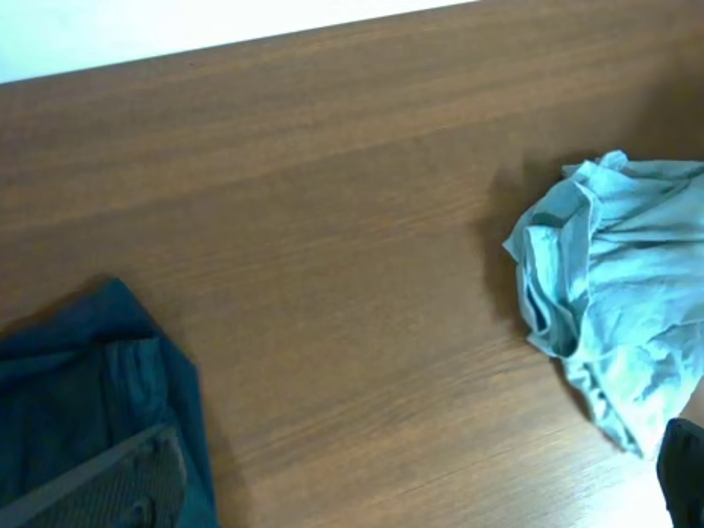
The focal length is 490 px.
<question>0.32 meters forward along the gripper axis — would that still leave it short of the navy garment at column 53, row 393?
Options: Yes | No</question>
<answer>No</answer>
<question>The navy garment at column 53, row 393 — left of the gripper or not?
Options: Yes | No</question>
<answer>Yes</answer>
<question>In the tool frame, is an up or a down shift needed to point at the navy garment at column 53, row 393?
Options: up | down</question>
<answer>down</answer>
